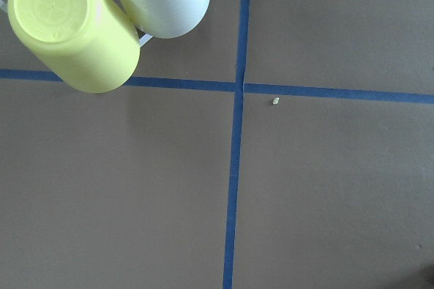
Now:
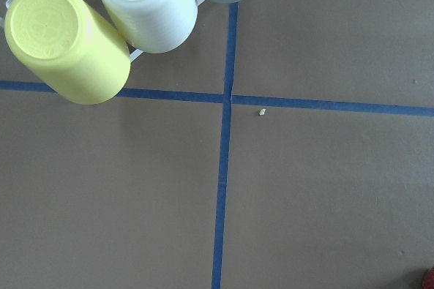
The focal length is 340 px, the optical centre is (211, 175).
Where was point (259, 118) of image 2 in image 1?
[272, 108]
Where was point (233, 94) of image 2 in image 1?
[245, 82]
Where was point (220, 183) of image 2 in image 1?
[232, 175]
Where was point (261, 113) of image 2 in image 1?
[275, 102]
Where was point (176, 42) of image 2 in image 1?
[188, 27]
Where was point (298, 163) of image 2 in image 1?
[312, 154]
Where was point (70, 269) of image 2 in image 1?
[77, 264]
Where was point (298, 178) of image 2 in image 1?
[313, 169]
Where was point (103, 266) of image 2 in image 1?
[111, 261]
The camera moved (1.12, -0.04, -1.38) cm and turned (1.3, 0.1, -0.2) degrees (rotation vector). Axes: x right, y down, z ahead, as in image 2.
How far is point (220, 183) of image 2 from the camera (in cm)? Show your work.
Match in image 1: (232, 175)
Lens distortion: small
With the camera's turn undone = (232, 175) rotated by (-1.3, -0.1, 0.2) degrees = (231, 183)
Shift in x = 231 − 220 = 11 px
Pixels from centre = 231 − 211 = 20 px
Depth = (focal length × move right − pixels from centre × move ahead) / shift = (340 × 1.12 − 20 × (-1.38)) / 11 = (380.8 − (-27.6)) / 11 = 408.4 / 11 = 37.1 cm
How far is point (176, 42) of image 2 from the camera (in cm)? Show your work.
Match in image 1: (188, 27)
Lens distortion: small
With the camera's turn undone = (188, 27) rotated by (-1.3, -0.1, 0.2) degrees = (188, 36)
Shift in x = 188 − 176 = 12 px
Pixels from centre = 188 − 211 = -23 px
Depth = (focal length × move right − pixels from centre × move ahead) / shift = (340 × 1.12 − (-23) × (-1.38)) / 12 = (380.8 − 31.74) / 12 = 349.06 / 12 = 29.1 cm
